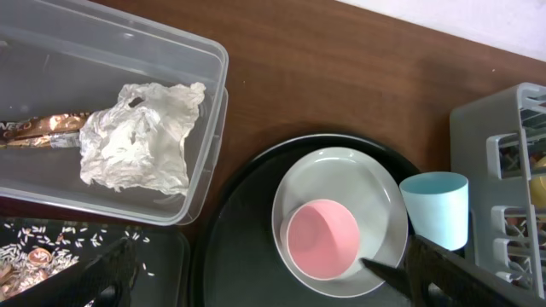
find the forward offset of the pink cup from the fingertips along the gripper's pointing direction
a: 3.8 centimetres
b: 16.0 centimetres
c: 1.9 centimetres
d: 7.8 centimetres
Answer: b
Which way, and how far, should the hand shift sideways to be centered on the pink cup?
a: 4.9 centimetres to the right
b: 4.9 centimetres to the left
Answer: a
